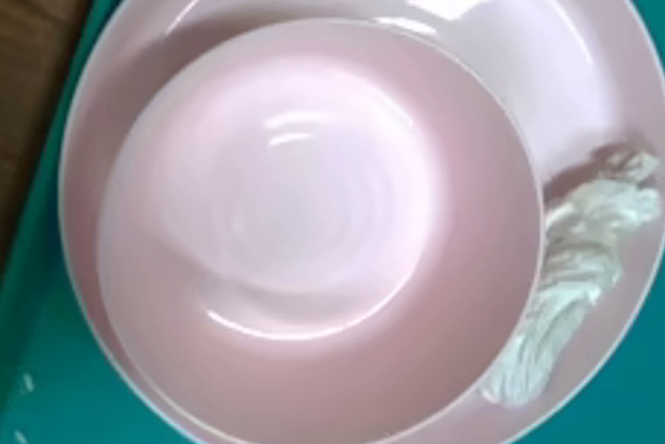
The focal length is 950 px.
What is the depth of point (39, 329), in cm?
29.8
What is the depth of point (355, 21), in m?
0.27
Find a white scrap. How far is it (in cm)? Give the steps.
Pixel: (573, 262)
Endpoints: (491, 401), (639, 152)
Apparent span = √((639 - 491)² + (401 - 152)²) = 290 px
Physical span ≈ 9.0 cm
Distance from the camera = focal length · physical span / apparent span = 950 · 9.0 / 290 = 29.5 cm
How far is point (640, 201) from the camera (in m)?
0.29
